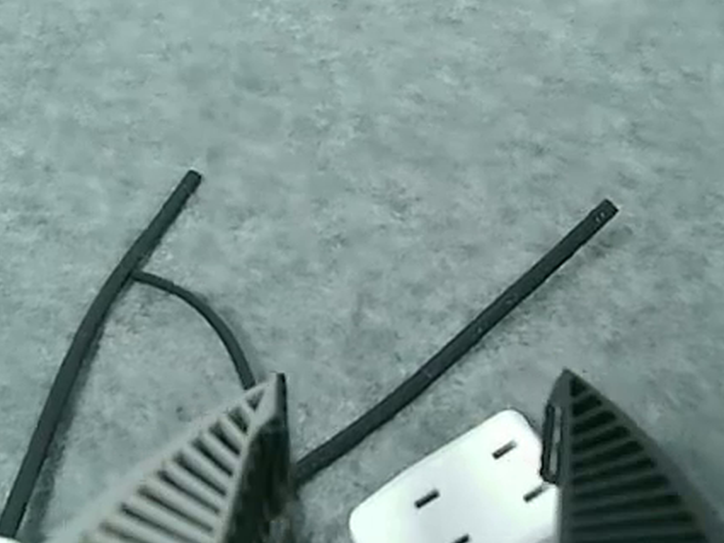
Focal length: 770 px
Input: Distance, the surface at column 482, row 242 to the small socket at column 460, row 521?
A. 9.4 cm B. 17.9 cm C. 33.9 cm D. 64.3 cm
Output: A
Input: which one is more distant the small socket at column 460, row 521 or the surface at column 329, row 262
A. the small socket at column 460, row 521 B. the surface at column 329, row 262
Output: B
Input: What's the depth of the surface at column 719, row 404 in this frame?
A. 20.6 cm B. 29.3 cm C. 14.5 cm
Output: A
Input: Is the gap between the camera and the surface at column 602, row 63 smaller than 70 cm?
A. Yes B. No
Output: A
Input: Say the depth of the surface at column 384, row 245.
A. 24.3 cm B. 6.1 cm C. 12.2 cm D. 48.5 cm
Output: A
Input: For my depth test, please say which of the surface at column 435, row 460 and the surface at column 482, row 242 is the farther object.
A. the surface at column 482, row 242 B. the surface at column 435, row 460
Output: A
